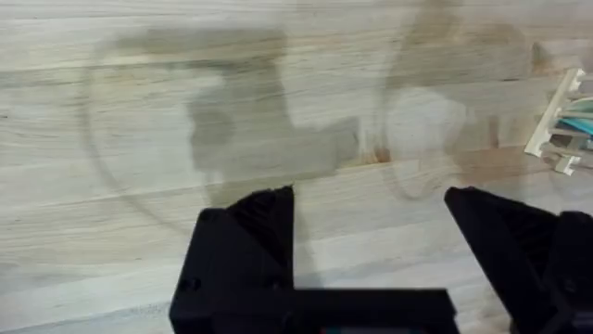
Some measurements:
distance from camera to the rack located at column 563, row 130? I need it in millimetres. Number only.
444
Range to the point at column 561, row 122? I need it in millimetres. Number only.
447
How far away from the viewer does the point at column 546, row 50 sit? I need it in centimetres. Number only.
44.9
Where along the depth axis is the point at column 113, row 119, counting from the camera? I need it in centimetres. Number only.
35.4
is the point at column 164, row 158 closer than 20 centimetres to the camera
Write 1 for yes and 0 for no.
0
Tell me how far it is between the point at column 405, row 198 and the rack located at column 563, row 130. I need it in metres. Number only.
0.225
